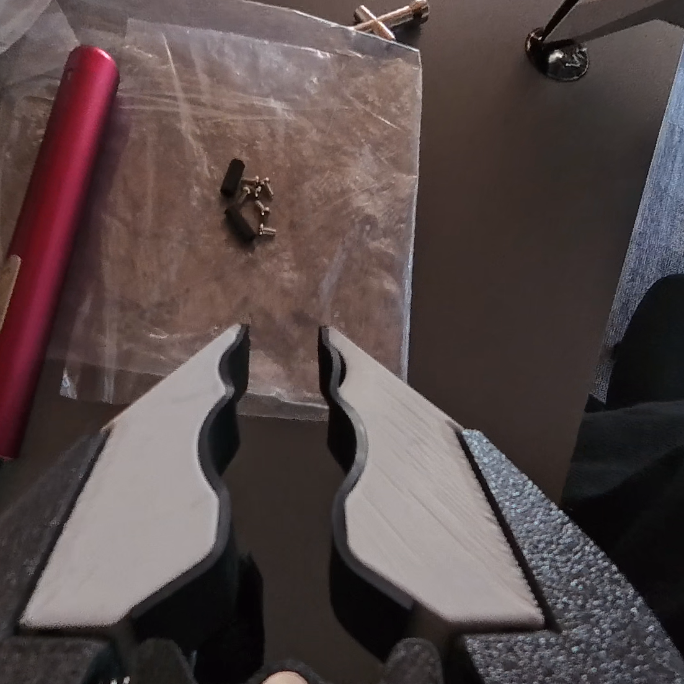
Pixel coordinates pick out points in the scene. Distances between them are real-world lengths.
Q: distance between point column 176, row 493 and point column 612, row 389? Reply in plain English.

Around 107.0 centimeters.

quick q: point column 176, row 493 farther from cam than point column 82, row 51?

No.

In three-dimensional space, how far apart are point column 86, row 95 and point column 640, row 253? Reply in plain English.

The distance is about 185.2 centimeters.

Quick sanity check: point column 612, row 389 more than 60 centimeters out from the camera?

Yes.

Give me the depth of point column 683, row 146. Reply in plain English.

It's 192.6 centimeters away.

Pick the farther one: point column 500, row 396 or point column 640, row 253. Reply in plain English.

Point column 640, row 253, I'd say.

